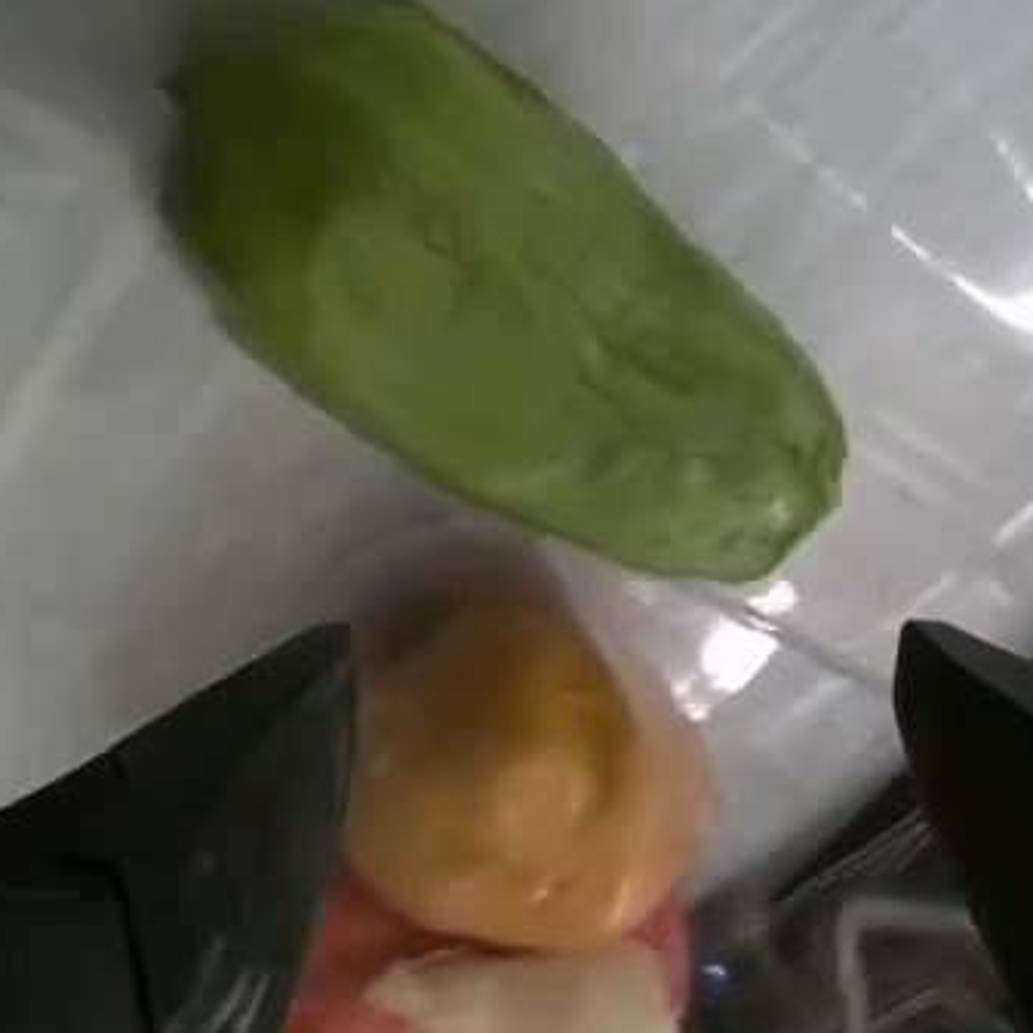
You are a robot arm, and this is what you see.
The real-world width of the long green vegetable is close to 43 millimetres.
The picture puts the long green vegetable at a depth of 103 millimetres.
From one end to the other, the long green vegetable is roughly 103 millimetres.
